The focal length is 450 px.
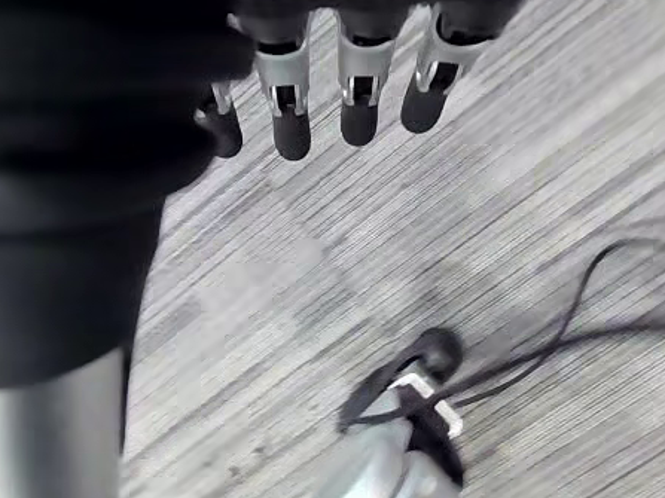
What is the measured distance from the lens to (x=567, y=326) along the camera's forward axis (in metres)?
0.520

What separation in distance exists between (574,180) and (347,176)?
25.8 centimetres

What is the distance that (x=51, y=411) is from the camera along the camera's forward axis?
2.47 inches

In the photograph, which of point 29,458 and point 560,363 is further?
point 560,363

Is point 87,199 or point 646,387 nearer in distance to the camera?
point 87,199

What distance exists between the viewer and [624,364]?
51.2 cm

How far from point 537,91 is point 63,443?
58.0cm

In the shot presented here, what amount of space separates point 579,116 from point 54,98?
22.94 inches

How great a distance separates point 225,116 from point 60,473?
12.8 centimetres

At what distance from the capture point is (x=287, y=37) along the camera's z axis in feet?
0.424

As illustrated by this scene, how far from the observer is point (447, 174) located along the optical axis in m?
0.543

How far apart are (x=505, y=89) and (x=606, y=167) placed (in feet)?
0.464

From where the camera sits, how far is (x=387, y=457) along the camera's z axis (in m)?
0.296

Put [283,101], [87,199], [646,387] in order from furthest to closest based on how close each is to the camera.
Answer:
[646,387] > [283,101] > [87,199]

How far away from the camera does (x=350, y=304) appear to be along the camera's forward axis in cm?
55.4

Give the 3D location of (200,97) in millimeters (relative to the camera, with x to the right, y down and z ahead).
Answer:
(-19, -22, 64)

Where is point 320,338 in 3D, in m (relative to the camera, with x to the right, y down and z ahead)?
(-0.016, 0.110, 0.558)

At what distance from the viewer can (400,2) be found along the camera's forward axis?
0.089 meters

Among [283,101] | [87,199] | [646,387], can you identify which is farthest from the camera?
[646,387]

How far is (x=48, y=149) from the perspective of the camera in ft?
0.154

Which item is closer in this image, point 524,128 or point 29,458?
point 29,458

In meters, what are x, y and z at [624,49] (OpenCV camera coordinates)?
(0.326, -0.224, 0.515)

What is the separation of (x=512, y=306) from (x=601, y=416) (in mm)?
148
